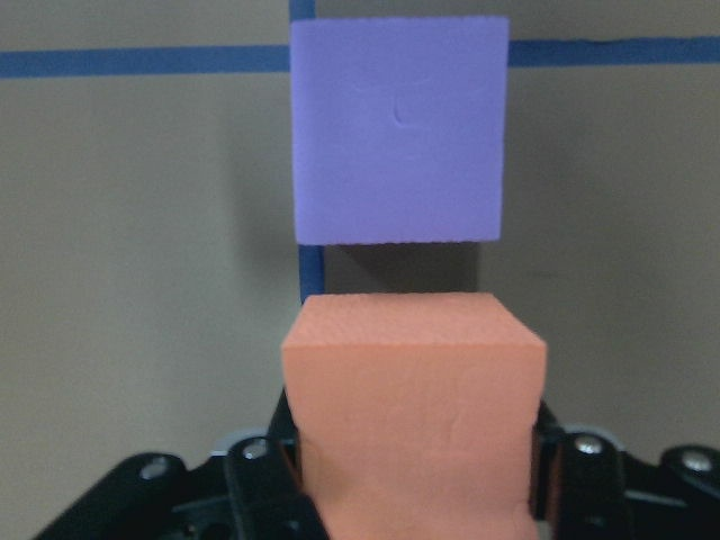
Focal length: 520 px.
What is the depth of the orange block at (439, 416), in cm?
12.2
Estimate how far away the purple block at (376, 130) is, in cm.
13.6
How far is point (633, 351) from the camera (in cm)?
21.2
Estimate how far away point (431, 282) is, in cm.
21.2
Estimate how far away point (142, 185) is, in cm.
21.2
